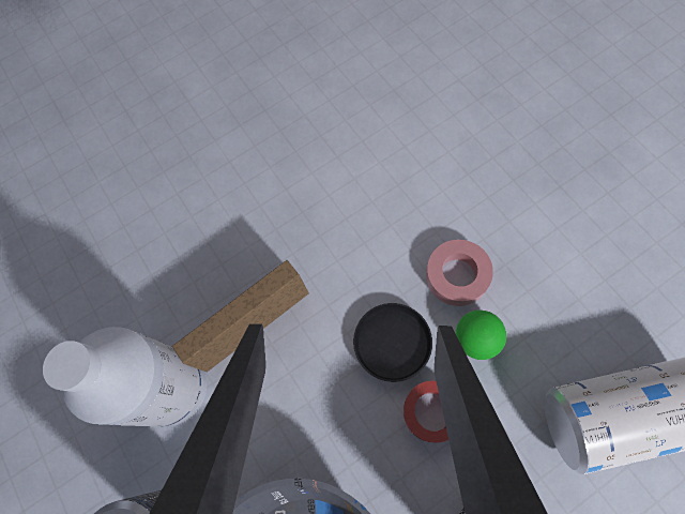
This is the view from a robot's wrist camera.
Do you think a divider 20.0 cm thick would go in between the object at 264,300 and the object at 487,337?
No.
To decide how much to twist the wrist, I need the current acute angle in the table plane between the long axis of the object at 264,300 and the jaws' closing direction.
About 39°.
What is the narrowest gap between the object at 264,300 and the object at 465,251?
About 11.2 cm.
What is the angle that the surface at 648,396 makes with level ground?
About 20°.
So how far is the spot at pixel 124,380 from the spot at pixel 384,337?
About 22.3 cm.
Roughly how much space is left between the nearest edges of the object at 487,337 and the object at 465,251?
About 1.1 cm.
